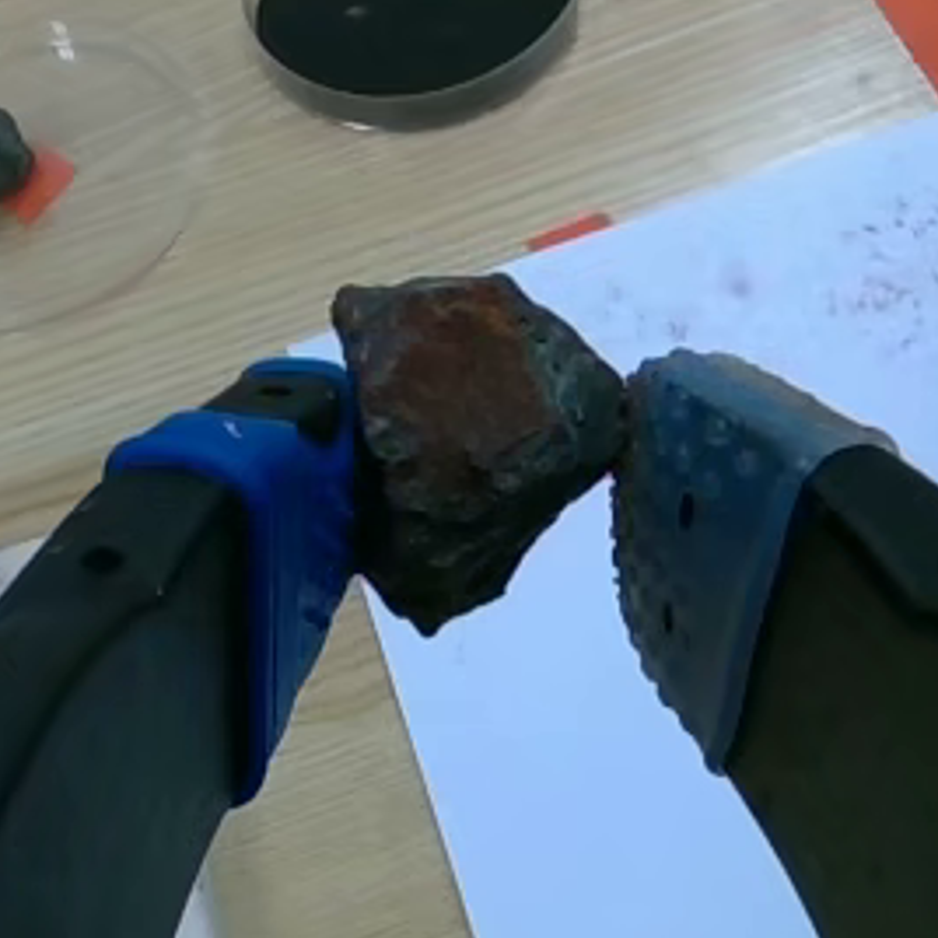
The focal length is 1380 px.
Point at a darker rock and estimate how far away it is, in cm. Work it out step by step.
Pixel: (488, 407)
Opposite edges: (470, 279), (501, 589)
Apparent size = √((501 − 470)² + (589 − 279)²) = 312 px
Physical size ≈ 3.0 cm
Distance = focal length × physical size ÷ apparent size = 1380 × 3.0 ÷ 312 = 13.3 cm
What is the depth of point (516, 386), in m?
0.13
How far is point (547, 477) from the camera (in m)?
0.13
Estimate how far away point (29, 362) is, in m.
0.33
